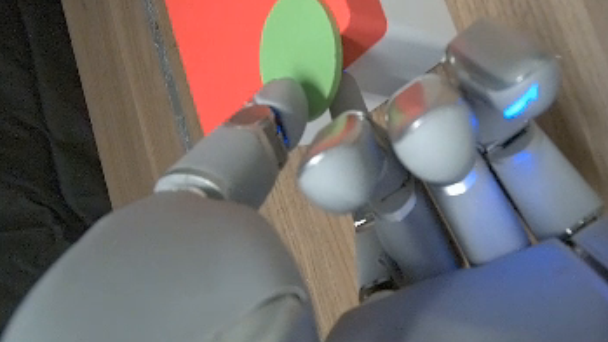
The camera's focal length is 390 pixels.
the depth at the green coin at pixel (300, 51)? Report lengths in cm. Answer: 14.1 centimeters
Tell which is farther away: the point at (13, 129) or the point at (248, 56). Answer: the point at (13, 129)
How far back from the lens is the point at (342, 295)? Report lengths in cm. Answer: 26.8 centimeters
